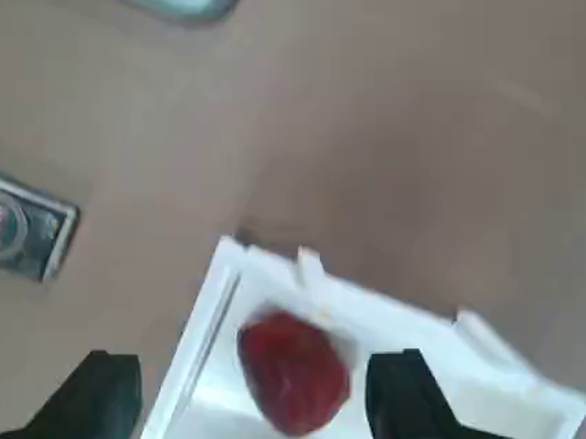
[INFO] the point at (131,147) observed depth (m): 0.37
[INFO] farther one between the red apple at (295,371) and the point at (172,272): point at (172,272)
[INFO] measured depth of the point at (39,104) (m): 0.36
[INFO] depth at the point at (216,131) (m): 0.37
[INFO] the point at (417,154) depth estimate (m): 0.39
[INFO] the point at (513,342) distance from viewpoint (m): 0.42
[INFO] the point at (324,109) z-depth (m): 0.38
